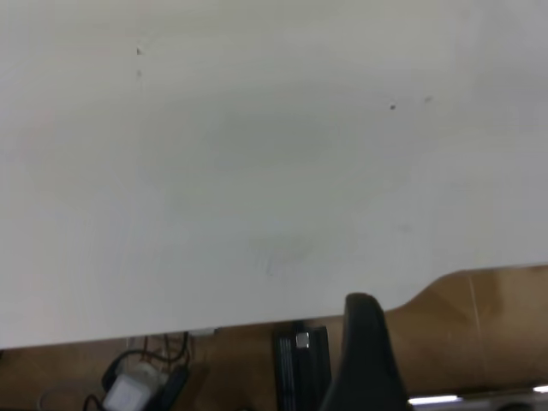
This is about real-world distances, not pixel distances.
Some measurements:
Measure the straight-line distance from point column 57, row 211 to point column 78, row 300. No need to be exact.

7 cm or so.

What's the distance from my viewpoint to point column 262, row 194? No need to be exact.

Around 41 cm.

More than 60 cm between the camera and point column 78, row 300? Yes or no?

no

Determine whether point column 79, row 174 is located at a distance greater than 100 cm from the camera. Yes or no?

no

